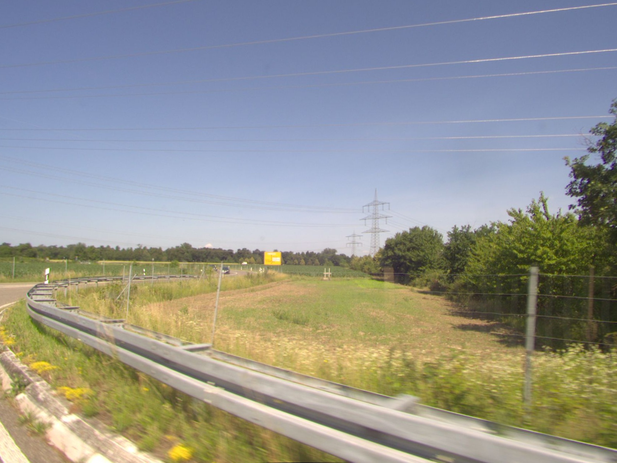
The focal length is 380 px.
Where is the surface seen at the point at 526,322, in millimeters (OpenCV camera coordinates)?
(9930, 3983, 17379)

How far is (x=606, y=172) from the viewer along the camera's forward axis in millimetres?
11124

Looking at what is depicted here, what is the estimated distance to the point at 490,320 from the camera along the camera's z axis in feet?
62.8

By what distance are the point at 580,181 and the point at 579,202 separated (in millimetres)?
856

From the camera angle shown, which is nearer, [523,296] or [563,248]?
[563,248]

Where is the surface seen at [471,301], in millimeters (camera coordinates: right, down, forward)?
(12292, 5142, 28867)

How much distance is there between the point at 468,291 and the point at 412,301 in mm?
4934

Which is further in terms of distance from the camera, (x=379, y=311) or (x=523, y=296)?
(x=379, y=311)

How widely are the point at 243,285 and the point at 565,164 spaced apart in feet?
120

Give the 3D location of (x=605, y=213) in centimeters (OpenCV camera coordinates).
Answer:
(841, -49, 1092)

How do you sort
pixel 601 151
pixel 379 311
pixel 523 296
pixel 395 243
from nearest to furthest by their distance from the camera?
pixel 601 151 < pixel 523 296 < pixel 379 311 < pixel 395 243

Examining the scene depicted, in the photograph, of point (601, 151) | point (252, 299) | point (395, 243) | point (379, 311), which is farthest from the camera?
point (395, 243)

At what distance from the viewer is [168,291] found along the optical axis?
83.6 feet

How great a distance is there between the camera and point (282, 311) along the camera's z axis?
19900mm

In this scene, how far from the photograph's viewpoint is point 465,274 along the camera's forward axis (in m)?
32.8

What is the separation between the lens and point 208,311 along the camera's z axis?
64.1ft

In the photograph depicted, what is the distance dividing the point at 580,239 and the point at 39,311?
1988 cm

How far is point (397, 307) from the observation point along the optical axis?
24.7m

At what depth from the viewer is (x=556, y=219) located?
18680 millimetres

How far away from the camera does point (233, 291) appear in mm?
36135

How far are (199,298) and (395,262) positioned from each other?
136 ft

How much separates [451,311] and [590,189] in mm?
12966

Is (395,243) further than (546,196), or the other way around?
(395,243)
